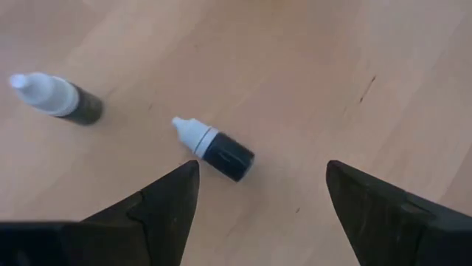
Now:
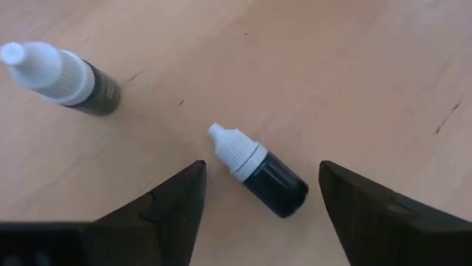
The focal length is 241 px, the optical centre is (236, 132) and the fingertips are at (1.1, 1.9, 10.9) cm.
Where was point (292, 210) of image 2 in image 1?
[243, 175]
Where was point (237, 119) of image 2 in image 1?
[195, 112]
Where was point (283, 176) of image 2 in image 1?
[232, 149]
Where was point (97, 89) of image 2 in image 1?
[81, 102]
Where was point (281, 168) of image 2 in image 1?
[230, 143]
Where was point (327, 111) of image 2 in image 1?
[267, 96]
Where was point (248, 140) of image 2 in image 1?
[202, 125]
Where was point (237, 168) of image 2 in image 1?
[195, 148]
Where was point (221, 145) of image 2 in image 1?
[182, 133]
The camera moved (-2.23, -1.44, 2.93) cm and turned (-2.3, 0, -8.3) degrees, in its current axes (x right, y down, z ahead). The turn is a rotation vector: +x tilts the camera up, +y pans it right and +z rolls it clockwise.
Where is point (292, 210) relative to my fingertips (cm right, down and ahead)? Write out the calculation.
In image 1: (243, 175)
Lens distortion: small
Without the rotation = (243, 175) rotated by (2.3, 0, 8.3) degrees = (237, 166)
Parallax in x = 237 - 292 = -55 px
Pixels from centre = 237 - 236 = 1 px
Depth = (focal length × move right - pixels from centre × move ahead) / parallax = (241 × (-2.23) - 1 × 2.93) / (-55) = (-537.43 - 2.93) / (-55) = -540.36 / (-55) = 9.8 cm
Right of the camera = (x - centre x) × depth / focal length = (292 - 236) × 9.8 / 241 = 2.3 cm
Down from the camera = (y - centre y) × depth / focal length = (210 - 132) × 9.8 / 241 = 3.2 cm
Offset = (right, down, depth) - fingertips = (2.3, 3.2, 9.8) - (1.1, 1.9, 10.9) = (1.2, 1.3, -1.1) cm
Between the fingers? yes
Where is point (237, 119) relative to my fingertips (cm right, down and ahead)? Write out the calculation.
In image 1: (195, 112)
Lens distortion: small
Without the rotation = (195, 112) rotated by (2.3, 0, 8.3) degrees = (199, 97)
Parallax in x = 199 - 237 = -38 px
Pixels from centre = 199 - 236 = -37 px
Depth = (focal length × move right - pixels from centre × move ahead) / parallax = (241 × (-2.23) - (-37) × 2.93) / (-38) = (-537.43 - (-108.41)) / (-38) = -429.02 / (-38) = 11.3 cm
Right of the camera = (x - centre x) × depth / focal length = (237 - 236) × 11.3 / 241 = 0.0 cm
Down from the camera = (y - centre y) × depth / focal length = (119 - 132) × 11.3 / 241 = -0.6 cm
Offset = (right, down, depth) - fingertips = (0.0, -0.6, 11.3) - (1.1, 1.9, 10.9) = (-1.1, -2.5, 0.4) cm
Between the fingers? no
